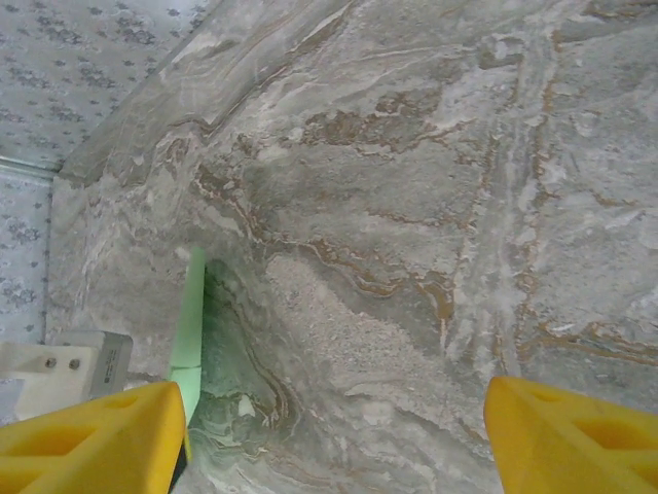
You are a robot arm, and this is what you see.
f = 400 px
Tell me if the spot at [613, 415] is farther away than the spot at [329, 298].
no
Camera distance of the spot at [433, 157]?
25.5 cm
Which is at a greater distance from the camera, the spot at [556, 225] or the spot at [143, 470]?
the spot at [556, 225]
Pick the nearer of the spot at [464, 357] and the spot at [228, 29].
the spot at [464, 357]
Can you estimate how far the spot at [329, 298] is from the spot at [613, 415]?
23.1 cm
What's the 3D distance the spot at [228, 29] to the spot at [143, 470]?
44.8 cm
In three-dimensional space, how far apart are the spot at [433, 157] and the spot at [556, 225]?
8.5 cm
